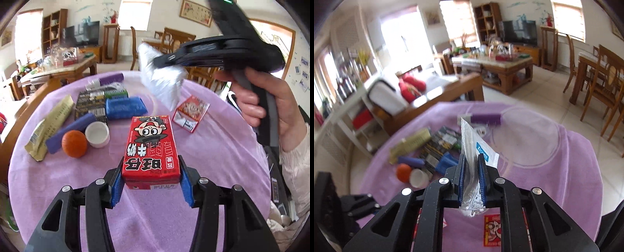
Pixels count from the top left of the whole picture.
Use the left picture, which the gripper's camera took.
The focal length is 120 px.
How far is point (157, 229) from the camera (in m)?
0.095
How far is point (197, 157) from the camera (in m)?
0.173
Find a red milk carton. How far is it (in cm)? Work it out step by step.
Pixel: (151, 147)
Edges: (125, 154), (176, 151)
Apparent span = √((176 - 125)² + (154 - 151)²) = 51 px
Physical span ≈ 4.8 cm
Depth = focal length · physical span / apparent span = 120 · 4.8 / 51 = 11.3 cm
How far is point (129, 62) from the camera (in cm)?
289.2
